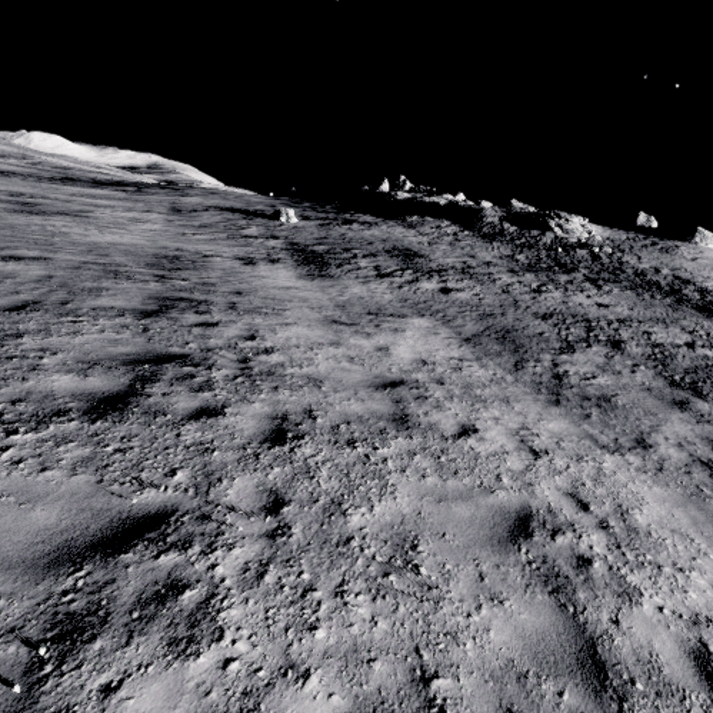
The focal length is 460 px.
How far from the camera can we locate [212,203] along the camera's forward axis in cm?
3964

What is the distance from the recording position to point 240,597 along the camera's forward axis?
11.5ft

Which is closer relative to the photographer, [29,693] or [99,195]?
[29,693]

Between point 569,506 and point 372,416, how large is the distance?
2994 mm

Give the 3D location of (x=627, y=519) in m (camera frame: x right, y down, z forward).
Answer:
(3.59, 2.16, 6.03)

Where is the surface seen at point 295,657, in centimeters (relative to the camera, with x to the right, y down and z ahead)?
(-43, 211, 316)

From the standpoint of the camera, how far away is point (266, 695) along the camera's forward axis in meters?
2.89

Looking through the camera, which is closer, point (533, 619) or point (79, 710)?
point (79, 710)

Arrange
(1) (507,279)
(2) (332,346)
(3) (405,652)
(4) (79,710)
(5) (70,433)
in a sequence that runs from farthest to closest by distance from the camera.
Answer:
(1) (507,279) > (2) (332,346) > (5) (70,433) > (3) (405,652) > (4) (79,710)

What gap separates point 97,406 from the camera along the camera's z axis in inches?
222

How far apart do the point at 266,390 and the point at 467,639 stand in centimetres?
465

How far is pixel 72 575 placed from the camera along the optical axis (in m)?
3.38

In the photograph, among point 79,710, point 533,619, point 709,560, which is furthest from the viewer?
point 709,560

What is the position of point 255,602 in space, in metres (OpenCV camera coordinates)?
(-0.79, 1.90, 3.51)

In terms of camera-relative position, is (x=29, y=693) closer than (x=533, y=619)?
Yes

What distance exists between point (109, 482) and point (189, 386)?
2504mm

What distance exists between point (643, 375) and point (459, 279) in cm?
1080

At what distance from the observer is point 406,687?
3.13m

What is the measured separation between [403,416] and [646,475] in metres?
4.28

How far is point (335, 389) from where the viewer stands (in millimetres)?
7975

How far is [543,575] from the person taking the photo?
4530mm

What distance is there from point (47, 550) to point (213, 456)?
186 cm

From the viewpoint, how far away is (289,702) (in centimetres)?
288
